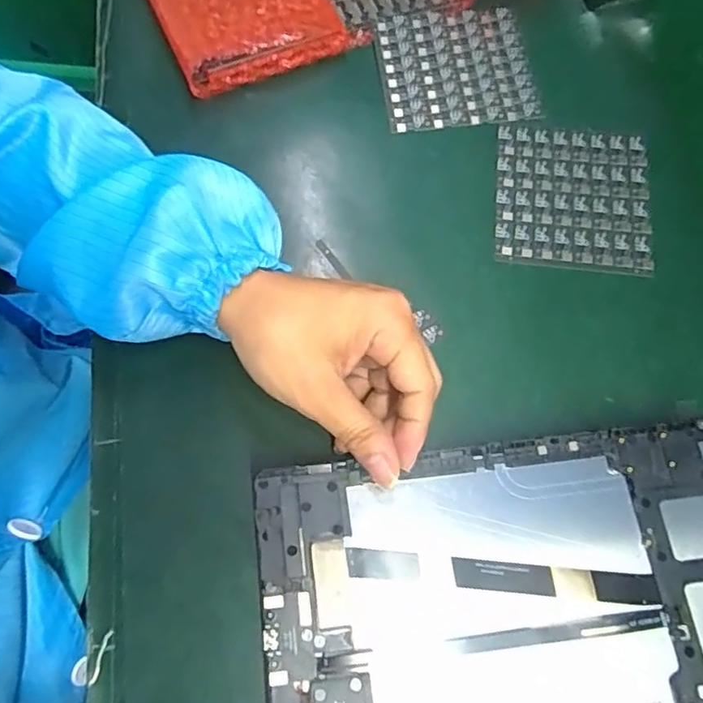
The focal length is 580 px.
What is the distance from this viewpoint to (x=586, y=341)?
1.108 ft

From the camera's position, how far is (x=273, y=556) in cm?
26.5

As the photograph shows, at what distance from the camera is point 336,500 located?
0.903ft

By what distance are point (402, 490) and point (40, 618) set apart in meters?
0.25

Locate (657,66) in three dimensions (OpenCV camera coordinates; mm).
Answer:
(209, -195, 412)

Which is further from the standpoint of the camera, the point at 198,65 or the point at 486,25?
the point at 486,25

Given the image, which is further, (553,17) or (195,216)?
(553,17)

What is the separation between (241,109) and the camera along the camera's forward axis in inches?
15.42

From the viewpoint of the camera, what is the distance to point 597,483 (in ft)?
0.93

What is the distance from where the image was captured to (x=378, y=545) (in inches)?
10.67

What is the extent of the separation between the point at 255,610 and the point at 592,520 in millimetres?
170

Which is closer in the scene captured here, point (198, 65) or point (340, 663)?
point (340, 663)

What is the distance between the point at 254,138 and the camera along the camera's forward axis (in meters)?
0.38

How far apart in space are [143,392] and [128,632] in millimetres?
123

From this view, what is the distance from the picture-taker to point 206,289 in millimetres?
259

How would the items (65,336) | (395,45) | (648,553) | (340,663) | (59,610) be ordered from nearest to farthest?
(340,663) < (648,553) < (59,610) < (395,45) < (65,336)

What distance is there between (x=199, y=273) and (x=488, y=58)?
0.28 metres

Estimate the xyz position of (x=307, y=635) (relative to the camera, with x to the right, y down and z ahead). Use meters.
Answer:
(-0.020, 0.127, 0.253)

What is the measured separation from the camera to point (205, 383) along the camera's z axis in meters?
0.32

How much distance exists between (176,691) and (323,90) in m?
0.37

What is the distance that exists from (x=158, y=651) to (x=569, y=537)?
20.3 centimetres

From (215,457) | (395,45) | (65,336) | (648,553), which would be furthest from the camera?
(65,336)

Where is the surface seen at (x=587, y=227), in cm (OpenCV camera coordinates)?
(14.5, -7.6, 36.5)
